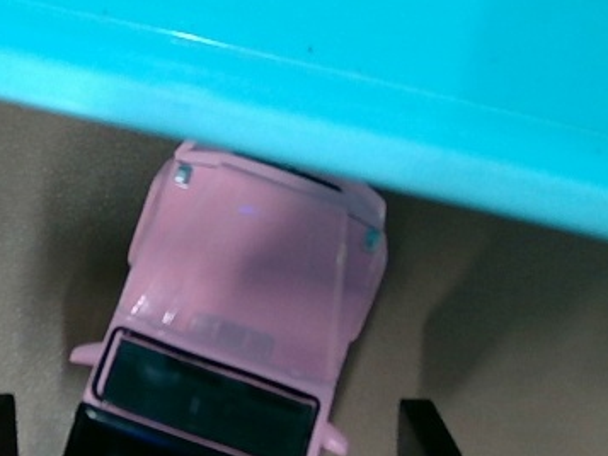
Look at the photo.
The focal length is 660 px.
The range from the camera to the spot at pixel column 79, row 298 is 15.1 cm.
Relative to the camera, the spot at pixel column 472, row 256 sits at a depth of 15.1 cm.
Weighing the spot at pixel column 96, row 153 against the spot at pixel column 317, row 308 for camera distance, the nearer is the spot at pixel column 317, row 308.
